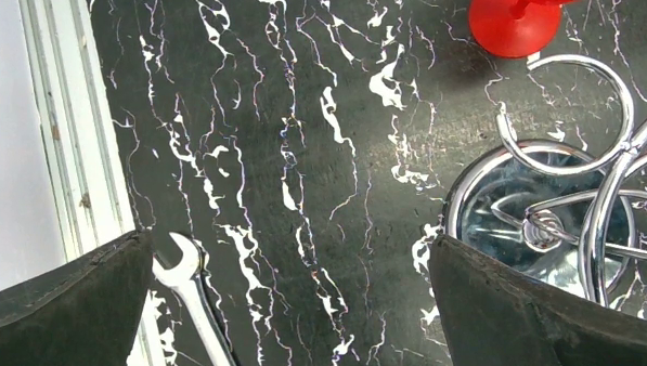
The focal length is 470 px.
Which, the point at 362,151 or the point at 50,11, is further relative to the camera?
the point at 50,11

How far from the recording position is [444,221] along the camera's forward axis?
40.7 centimetres

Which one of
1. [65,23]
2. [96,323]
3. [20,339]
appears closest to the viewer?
[20,339]

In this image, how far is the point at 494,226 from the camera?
0.403m

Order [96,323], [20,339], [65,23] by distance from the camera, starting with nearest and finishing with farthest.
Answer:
[20,339]
[96,323]
[65,23]

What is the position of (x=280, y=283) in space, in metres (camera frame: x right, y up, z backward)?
(-0.039, -0.089, -0.416)

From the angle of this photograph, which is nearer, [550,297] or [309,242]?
[550,297]

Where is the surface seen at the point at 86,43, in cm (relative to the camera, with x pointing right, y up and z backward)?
(-23.8, 14.0, -45.6)

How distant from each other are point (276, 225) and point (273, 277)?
0.046 meters

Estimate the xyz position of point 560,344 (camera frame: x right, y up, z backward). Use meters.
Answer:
(0.039, -0.027, -0.079)

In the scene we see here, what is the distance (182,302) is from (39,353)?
0.358 metres

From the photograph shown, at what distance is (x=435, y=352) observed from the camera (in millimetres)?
401

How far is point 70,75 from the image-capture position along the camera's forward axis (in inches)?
18.50

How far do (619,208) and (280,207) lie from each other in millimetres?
282

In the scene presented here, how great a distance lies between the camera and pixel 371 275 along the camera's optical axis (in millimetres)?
410

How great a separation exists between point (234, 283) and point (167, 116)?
168mm

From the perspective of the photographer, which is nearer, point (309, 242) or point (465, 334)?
point (465, 334)

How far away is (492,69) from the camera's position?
41.3 centimetres

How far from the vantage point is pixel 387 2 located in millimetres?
424

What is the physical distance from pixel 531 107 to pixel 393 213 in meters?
0.147

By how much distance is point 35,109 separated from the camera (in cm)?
49.0

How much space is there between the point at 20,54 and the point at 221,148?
0.271 meters

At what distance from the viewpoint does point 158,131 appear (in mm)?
435
